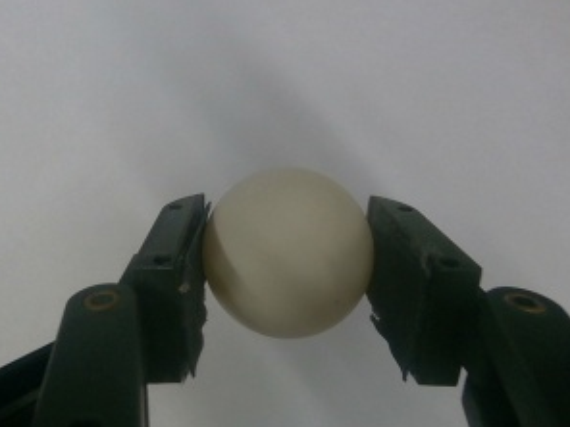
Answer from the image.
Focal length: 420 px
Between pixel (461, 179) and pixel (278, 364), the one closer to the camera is pixel (278, 364).
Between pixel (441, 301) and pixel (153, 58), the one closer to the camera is pixel (441, 301).
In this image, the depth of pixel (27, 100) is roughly 19 cm.
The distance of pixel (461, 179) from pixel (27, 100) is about 23 cm.
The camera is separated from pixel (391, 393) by 21 cm.
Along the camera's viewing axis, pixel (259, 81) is 22 cm out.
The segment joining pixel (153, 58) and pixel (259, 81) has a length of 6 cm.
